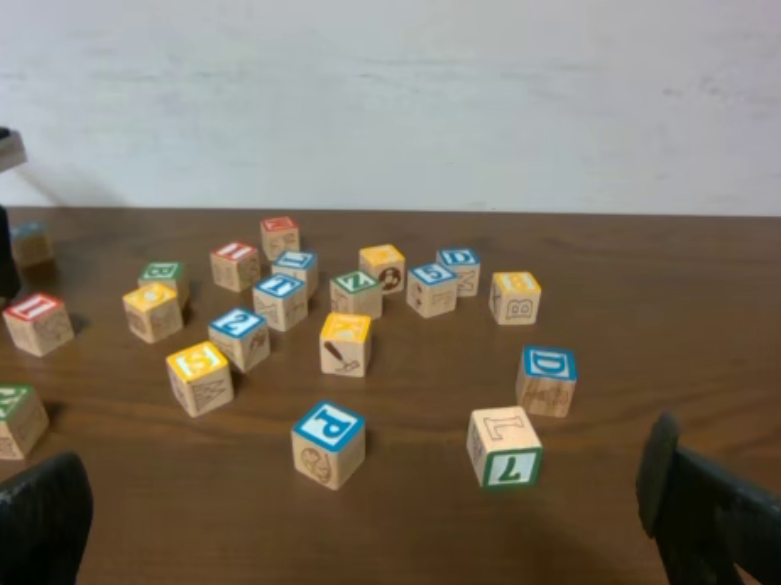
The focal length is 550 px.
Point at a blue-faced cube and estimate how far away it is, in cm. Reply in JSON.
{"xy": [328, 431], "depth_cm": 28.8}
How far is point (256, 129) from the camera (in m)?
0.574
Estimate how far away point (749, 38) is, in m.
0.514
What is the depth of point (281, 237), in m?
0.504
